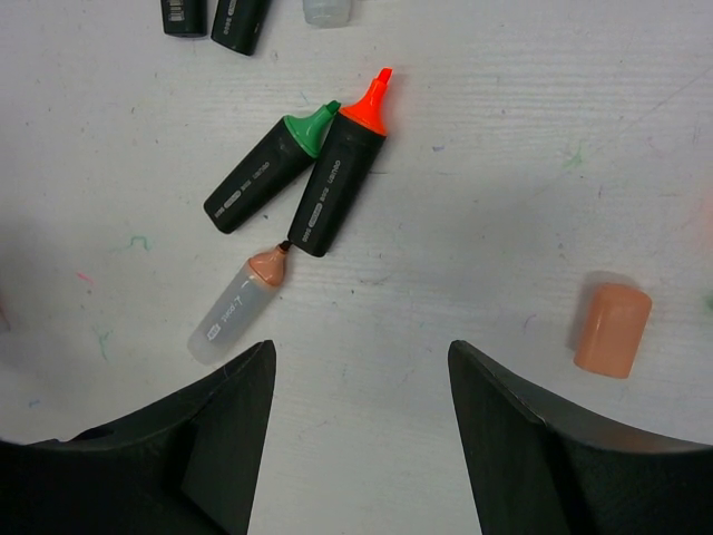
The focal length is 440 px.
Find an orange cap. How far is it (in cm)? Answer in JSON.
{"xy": [619, 309], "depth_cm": 19.0}
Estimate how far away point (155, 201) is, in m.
0.274
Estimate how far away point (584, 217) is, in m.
0.200
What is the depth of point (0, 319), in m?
0.349
